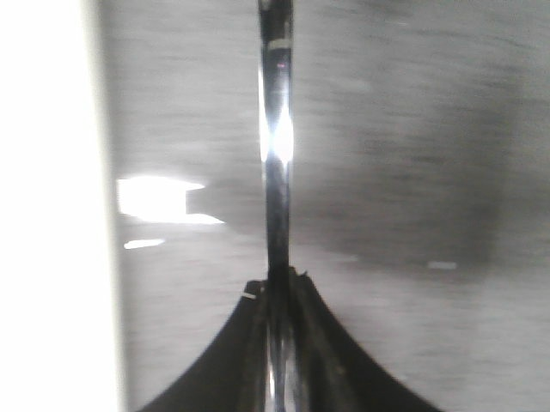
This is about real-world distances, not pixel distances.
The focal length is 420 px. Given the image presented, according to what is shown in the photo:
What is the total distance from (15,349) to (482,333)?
20.1cm

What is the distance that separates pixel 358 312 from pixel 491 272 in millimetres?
55

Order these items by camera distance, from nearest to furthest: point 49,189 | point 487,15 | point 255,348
point 255,348 → point 487,15 → point 49,189

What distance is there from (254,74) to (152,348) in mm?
125

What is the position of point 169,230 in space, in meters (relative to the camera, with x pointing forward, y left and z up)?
(0.174, 0.042, -0.014)

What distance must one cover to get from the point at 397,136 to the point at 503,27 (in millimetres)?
52

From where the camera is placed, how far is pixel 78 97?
0.532ft

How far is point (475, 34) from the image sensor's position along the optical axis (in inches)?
6.02

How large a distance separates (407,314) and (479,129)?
79mm

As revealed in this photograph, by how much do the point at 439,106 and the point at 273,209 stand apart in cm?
8.3

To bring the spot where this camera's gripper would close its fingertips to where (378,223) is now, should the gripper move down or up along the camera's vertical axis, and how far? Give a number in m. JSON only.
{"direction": "up", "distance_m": 0.021}

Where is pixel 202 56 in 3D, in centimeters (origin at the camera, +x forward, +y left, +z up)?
(15.9, 2.6, 5.2)

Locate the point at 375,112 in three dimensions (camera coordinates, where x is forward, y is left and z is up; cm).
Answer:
(16.0, -3.9, 3.1)

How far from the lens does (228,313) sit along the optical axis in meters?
0.181

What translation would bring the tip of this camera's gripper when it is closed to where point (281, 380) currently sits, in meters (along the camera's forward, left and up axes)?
(0.005, 0.000, -0.021)

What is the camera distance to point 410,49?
0.155m

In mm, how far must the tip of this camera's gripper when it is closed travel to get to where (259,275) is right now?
61

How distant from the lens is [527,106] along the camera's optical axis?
0.157 metres

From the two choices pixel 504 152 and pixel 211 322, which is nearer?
pixel 504 152

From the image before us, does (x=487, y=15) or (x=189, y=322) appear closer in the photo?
(x=487, y=15)

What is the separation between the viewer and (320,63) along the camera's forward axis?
0.516 feet

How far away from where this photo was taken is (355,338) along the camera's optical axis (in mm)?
180

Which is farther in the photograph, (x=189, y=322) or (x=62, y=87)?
(x=189, y=322)

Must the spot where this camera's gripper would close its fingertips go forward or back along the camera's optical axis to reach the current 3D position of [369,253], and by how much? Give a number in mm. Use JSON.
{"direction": "forward", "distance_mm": 56}

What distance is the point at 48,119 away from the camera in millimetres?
165

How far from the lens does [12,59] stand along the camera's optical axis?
161 mm

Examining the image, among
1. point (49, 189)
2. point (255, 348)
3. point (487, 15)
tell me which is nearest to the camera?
point (255, 348)
